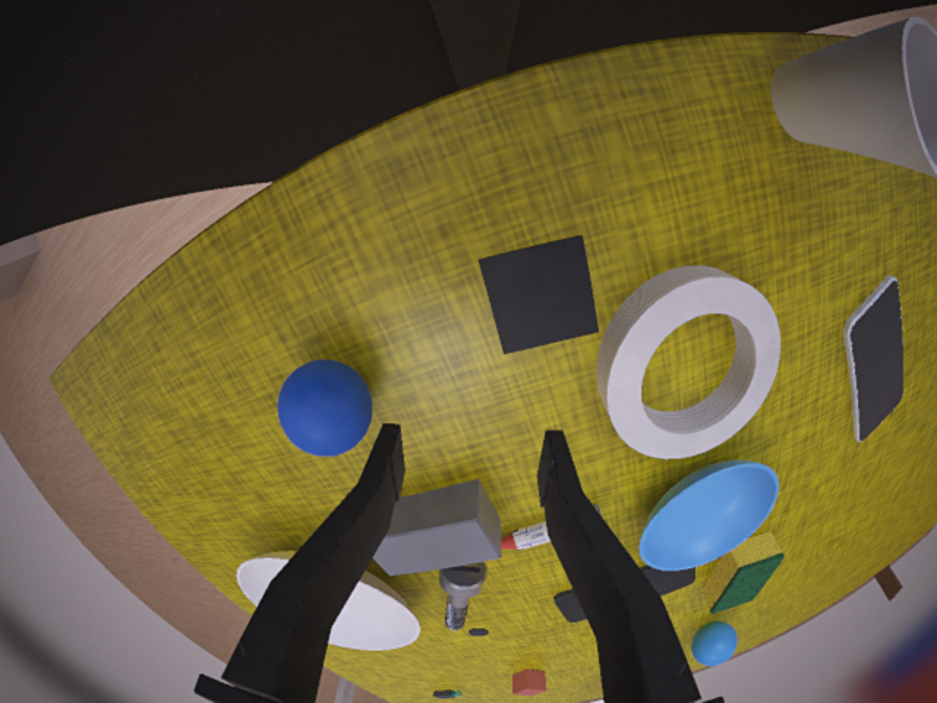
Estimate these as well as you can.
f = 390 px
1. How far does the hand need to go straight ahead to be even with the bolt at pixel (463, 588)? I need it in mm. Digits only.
34
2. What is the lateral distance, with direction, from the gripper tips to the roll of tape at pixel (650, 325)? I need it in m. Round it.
right 0.09
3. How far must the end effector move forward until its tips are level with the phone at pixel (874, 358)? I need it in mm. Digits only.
73
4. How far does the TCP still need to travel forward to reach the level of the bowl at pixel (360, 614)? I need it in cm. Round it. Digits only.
5
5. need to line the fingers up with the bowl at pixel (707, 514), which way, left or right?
right
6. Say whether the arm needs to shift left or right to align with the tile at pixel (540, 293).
right
